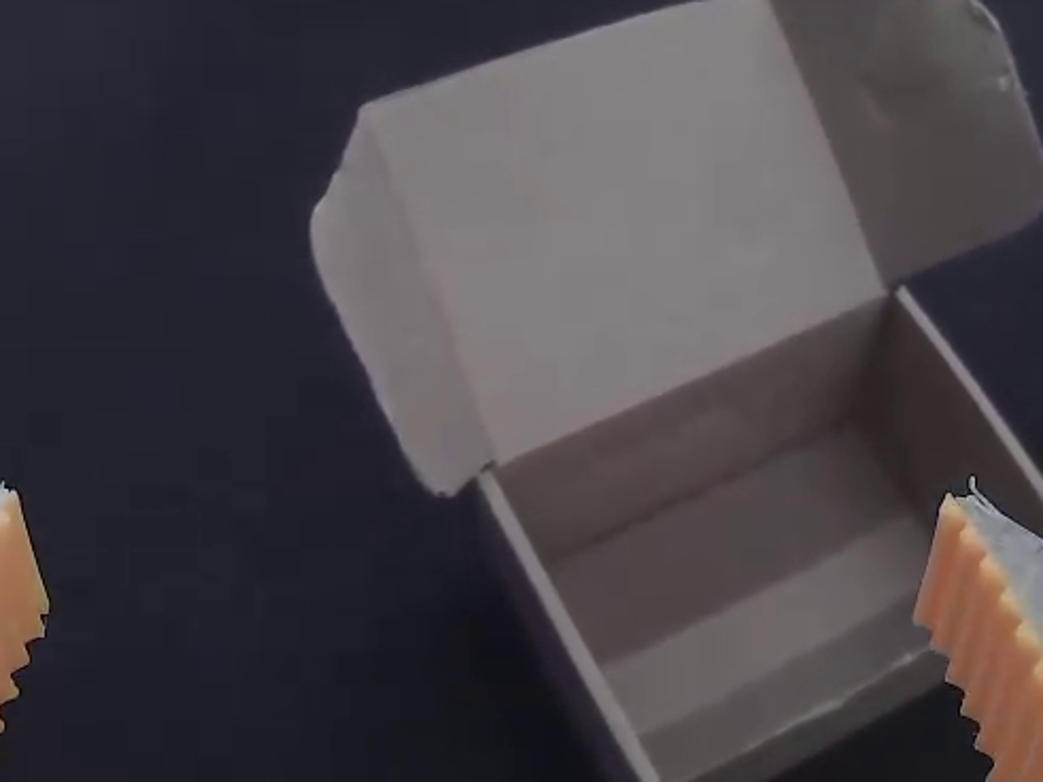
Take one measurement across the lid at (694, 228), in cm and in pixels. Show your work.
Real size ≈ 12.4 cm
Edges: (603, 28), (751, 352)
Apparent size = √((751 - 603)² + (352 - 28)²) = 356 px
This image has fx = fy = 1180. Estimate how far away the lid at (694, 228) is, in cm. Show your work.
Distance = focal length · real size / apparent size = 1180 · 12.4 / 356 = 41.1 cm
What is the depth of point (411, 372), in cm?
32.7
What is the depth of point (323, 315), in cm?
54.1
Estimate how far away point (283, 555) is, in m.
0.469
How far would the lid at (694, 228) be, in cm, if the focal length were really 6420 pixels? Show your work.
Distance = focal length · real size / apparent size = 6420 · 12.4 / 356 = 223.6 cm
